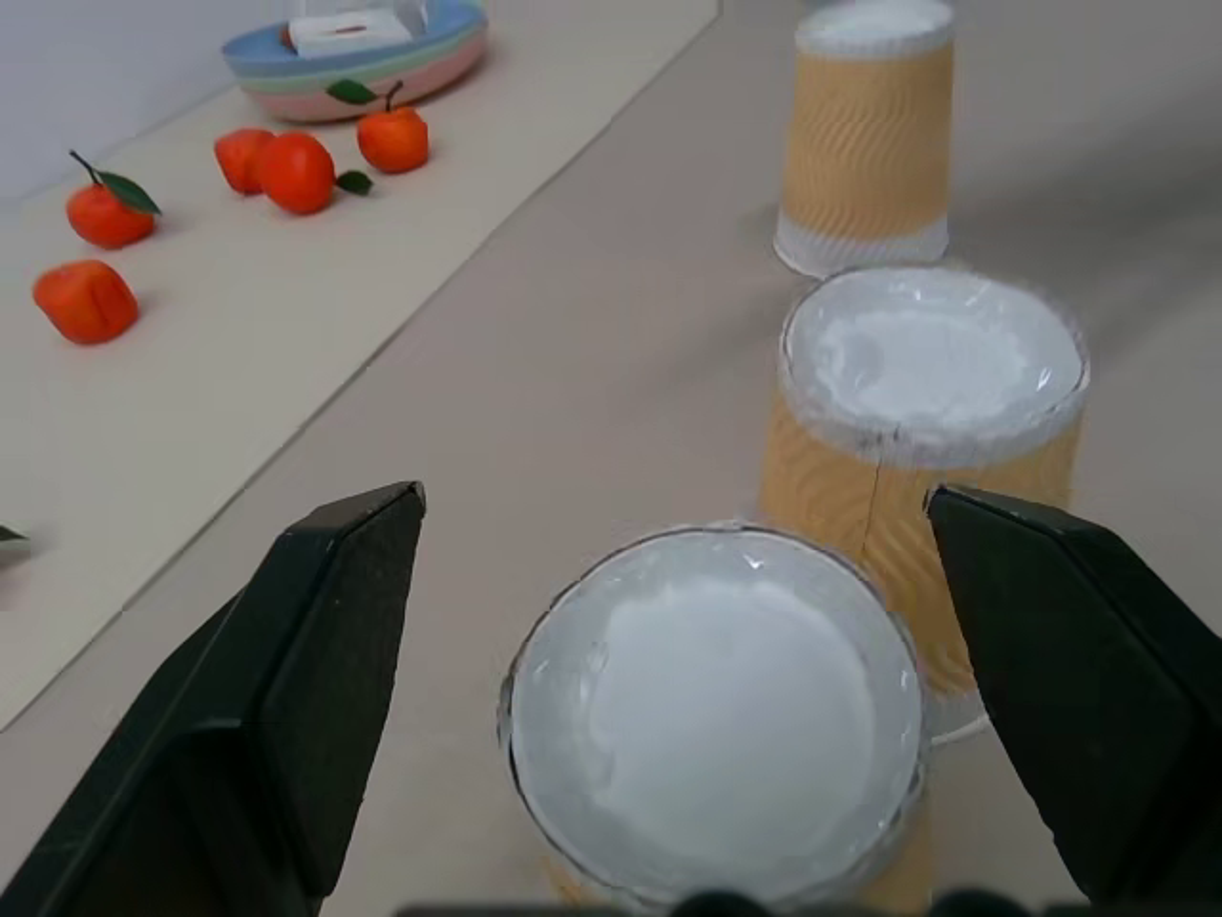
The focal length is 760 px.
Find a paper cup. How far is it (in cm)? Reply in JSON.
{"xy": [715, 698], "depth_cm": 9.8}
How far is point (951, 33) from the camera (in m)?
0.260
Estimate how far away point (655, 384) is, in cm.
26.3
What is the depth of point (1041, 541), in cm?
7.8
